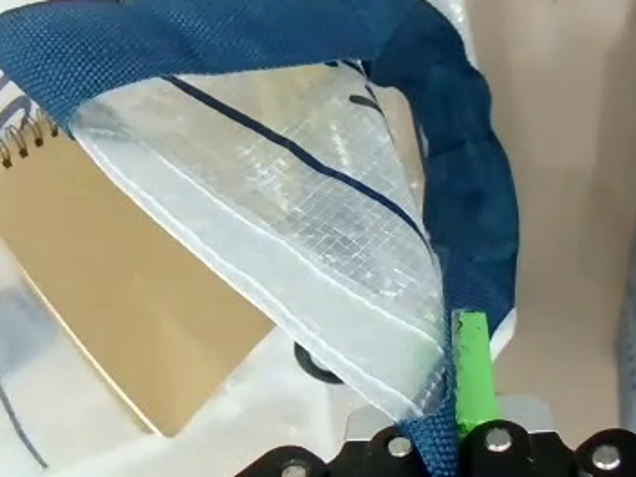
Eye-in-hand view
<question>Which is at a greater distance from the camera, the point at (411, 468) or the point at (620, 6)?</question>
<answer>The point at (620, 6)</answer>
<question>What's the distance to the point at (546, 311) from the camera position?</question>
<answer>Roughly 32.8 cm</answer>
<question>What distance separates the point at (382, 454) from the camera?</question>
<answer>Roughly 10.4 cm</answer>
<question>the depth at the point at (629, 465)?</question>
<answer>Roughly 9.1 cm</answer>
<question>Give the 3D distance separating the point at (501, 376) and the point at (411, 468).</question>
<answer>Roughly 26.4 cm</answer>
<question>What depth does the camera see the point at (501, 376) at?</question>
<answer>Roughly 34.6 cm</answer>
<question>the depth at the point at (620, 208)?</question>
<answer>Roughly 30.2 cm</answer>
<question>How far does the point at (382, 454) sit from the point at (629, 465)?</question>
<answer>Roughly 4.0 cm</answer>
